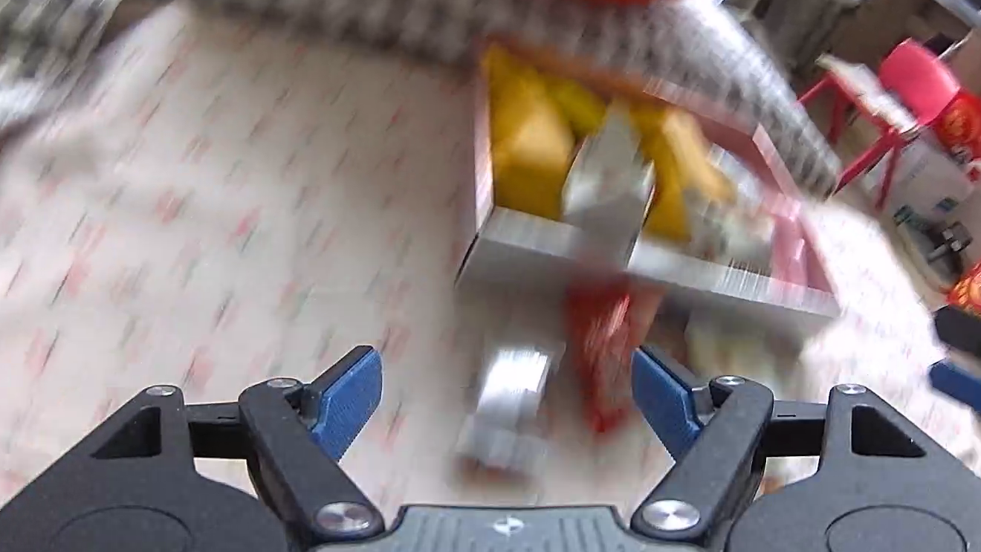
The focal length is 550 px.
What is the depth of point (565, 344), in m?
0.276
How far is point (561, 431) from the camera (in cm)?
24.1
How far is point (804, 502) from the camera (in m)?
0.056
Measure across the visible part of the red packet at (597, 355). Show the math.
Actual size ~ 6.6 cm
Edge pixels: (583, 405), (619, 278)
Size in pixels = sqrt((619 - 583)**2 + (405 - 278)**2) = 132 px
